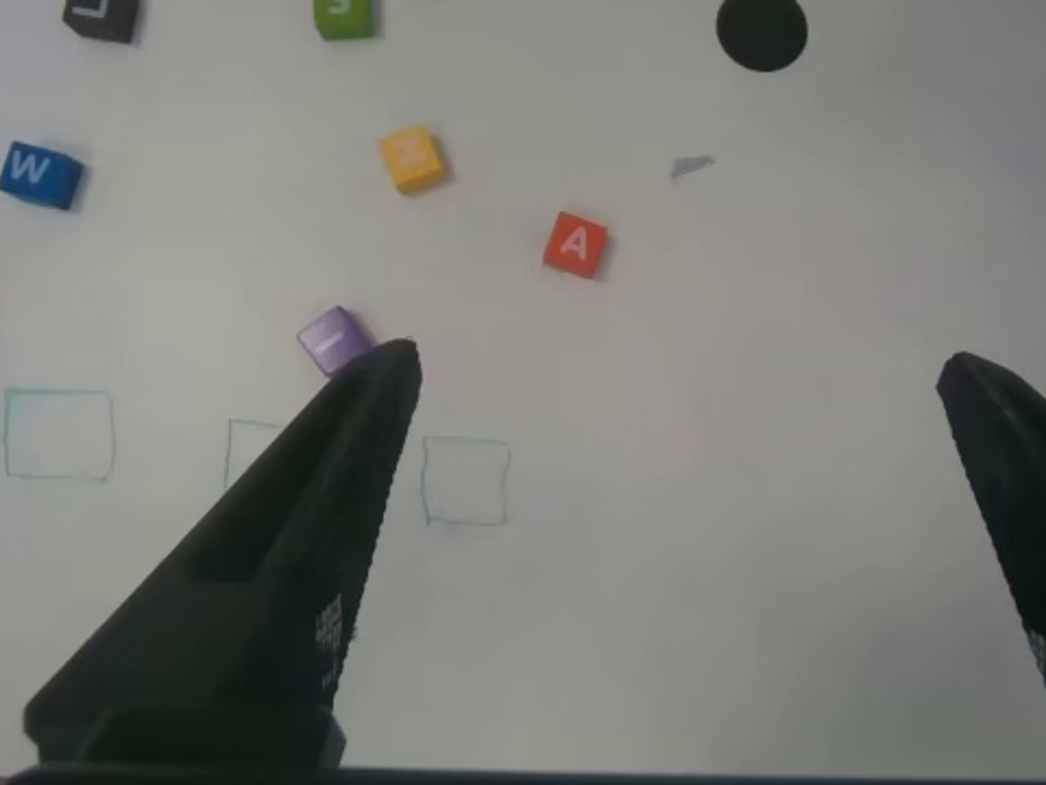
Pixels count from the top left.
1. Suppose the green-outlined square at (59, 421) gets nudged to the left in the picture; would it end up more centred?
no
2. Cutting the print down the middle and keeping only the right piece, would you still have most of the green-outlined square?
no
